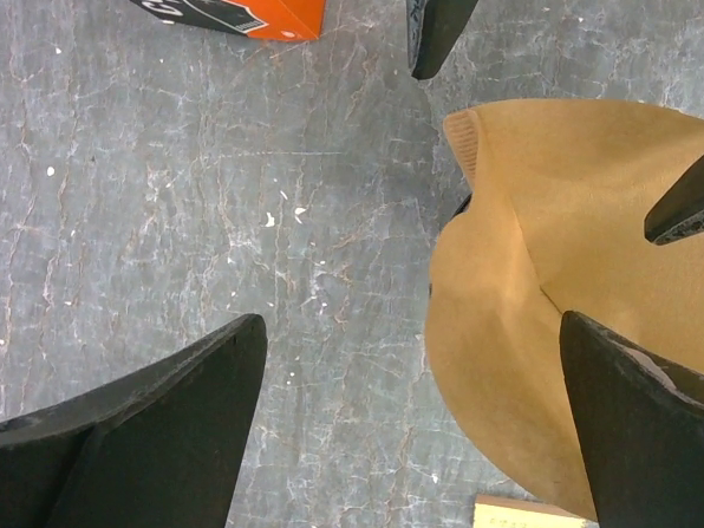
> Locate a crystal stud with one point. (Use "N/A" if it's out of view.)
N/A
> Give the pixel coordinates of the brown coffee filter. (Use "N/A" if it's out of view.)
(664, 297)
